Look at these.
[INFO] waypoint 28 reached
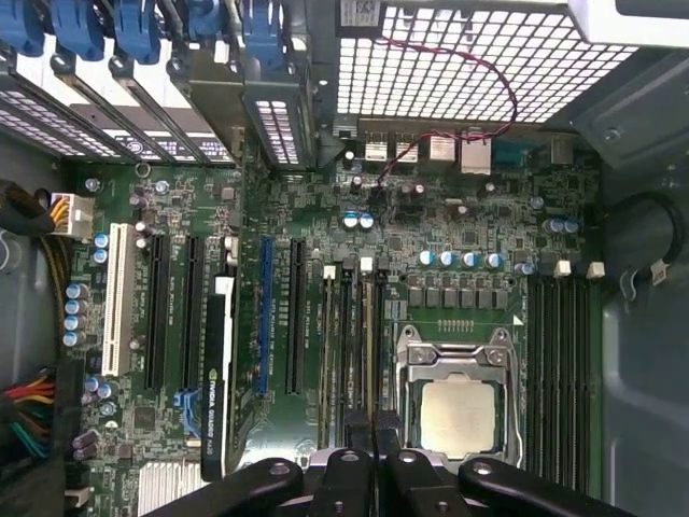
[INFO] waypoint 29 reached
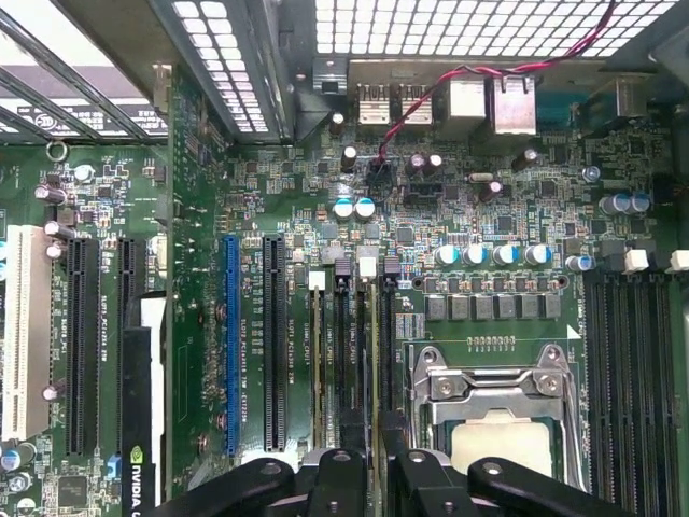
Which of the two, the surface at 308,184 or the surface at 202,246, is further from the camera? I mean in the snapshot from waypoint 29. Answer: the surface at 308,184
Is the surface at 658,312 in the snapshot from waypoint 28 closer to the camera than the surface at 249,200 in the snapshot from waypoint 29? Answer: no
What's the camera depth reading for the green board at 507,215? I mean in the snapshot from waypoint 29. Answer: 193 millimeters
